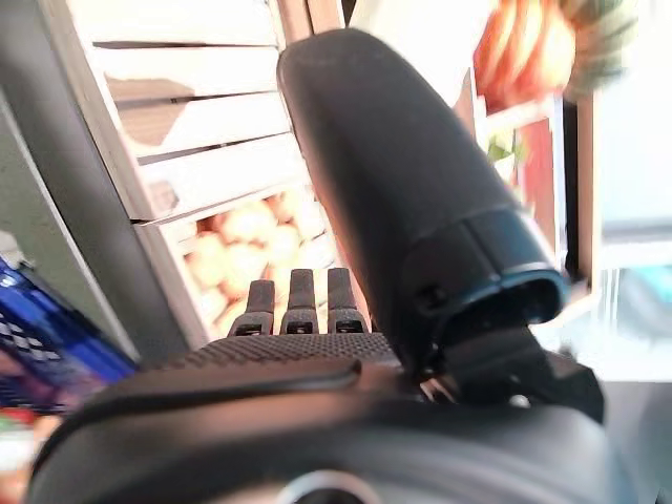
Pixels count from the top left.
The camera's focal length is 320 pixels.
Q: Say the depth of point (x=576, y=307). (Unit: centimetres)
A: 74 centimetres.
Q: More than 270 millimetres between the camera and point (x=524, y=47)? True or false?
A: True.
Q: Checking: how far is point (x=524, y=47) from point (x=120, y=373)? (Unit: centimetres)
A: 68 centimetres.
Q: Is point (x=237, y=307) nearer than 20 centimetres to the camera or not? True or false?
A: False.
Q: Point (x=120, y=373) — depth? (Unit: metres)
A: 0.41 metres.
